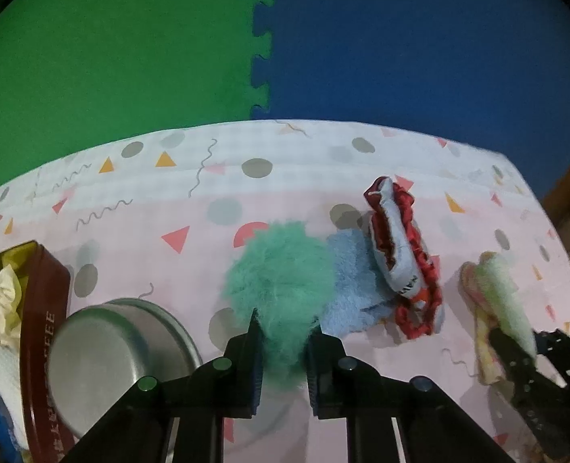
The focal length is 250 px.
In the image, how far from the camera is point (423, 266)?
14.8 cm

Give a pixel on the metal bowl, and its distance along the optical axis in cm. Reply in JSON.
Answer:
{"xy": [117, 362], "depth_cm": 9.8}

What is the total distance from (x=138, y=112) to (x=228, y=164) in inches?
6.53

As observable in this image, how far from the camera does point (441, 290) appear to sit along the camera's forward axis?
0.186 m

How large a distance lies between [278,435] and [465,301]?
0.195 metres

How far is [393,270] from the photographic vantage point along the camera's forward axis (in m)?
0.123

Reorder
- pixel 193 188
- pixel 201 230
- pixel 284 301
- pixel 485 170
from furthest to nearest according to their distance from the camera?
pixel 485 170 > pixel 193 188 > pixel 201 230 > pixel 284 301

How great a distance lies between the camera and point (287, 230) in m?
0.149

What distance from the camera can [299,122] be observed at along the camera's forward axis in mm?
310

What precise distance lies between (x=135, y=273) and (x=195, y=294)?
0.058m

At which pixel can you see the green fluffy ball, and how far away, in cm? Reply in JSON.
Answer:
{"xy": [279, 277], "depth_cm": 12.3}

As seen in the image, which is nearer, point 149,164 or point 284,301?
point 284,301

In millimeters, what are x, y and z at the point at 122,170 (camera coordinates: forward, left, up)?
(242, 191, 76)

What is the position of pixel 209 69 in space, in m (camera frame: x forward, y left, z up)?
(0.252, 0.093, 0.204)

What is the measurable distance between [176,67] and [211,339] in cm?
30.4

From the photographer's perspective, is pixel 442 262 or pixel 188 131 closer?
pixel 442 262

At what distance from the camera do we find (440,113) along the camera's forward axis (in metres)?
0.321

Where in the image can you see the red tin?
(44, 341)

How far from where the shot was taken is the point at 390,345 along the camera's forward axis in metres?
0.156

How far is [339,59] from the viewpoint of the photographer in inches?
10.24

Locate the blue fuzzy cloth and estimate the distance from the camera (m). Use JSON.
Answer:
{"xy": [351, 281], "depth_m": 0.148}
